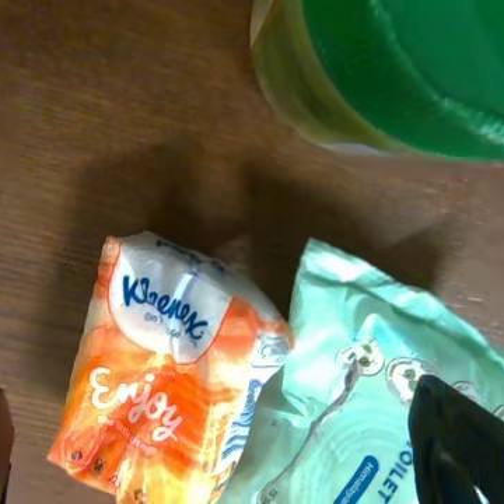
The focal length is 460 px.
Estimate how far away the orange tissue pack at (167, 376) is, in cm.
13.1
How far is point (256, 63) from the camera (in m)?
0.13
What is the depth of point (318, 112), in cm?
9.7
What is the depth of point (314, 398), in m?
0.14
